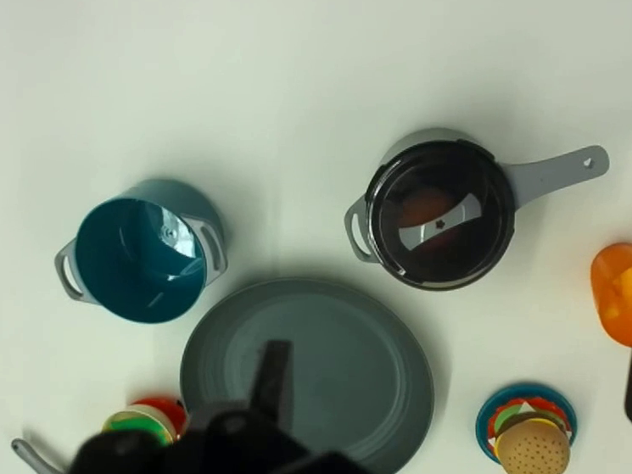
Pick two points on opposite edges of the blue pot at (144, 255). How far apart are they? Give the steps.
Physical span ≈ 13.2 cm
Edge pixels: (98, 304), (201, 194)
Apparent span = √((201 - 98)² + (304 - 194)²) = 151 px
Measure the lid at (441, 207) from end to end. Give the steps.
Physical span ≈ 11.4 cm
Edge pixels: (441, 141), (441, 288)
Apparent span = 288 - 141 = 147 px
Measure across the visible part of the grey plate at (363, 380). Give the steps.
Physical span ≈ 24.3 cm
Edge pixels: (199, 323), (432, 407)
Apparent span = √((432 - 199)² + (407 - 323)²) = 248 px
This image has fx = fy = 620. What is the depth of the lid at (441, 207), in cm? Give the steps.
Depth = focal length × physical span / apparent span = 620 × 11.4 / 147 = 48.1 cm
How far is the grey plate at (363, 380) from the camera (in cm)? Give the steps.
Depth = focal length × physical span / apparent span = 620 × 24.3 / 248 = 60.8 cm
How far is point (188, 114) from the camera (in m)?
0.556
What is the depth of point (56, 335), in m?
0.661
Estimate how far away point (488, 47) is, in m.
0.509
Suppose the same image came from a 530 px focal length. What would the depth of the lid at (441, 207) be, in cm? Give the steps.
Depth = focal length × physical span / apparent span = 530 × 11.4 / 147 = 41.1 cm
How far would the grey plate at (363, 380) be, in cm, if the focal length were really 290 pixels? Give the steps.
Depth = focal length × physical span / apparent span = 290 × 24.3 / 248 = 28.4 cm
